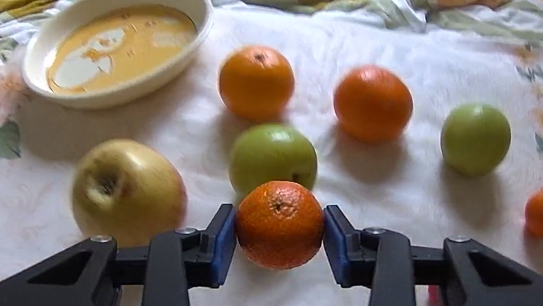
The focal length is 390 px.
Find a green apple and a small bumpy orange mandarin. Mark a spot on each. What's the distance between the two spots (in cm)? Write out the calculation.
Green apple: pixel (476, 137), depth: about 23.1 cm
Small bumpy orange mandarin: pixel (278, 221), depth: about 12.4 cm
Offset across the image: about 13.4 cm
Depth offset = 23.1 - 12.4 = 10.7 cm
Total distance = sqrt(offset across the image^2 + depth offset^2) = sqrt(13.4^2 + 10.7^2) = 17.1 cm
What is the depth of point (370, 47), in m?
0.355
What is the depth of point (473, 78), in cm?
32.3
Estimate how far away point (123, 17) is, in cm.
39.6
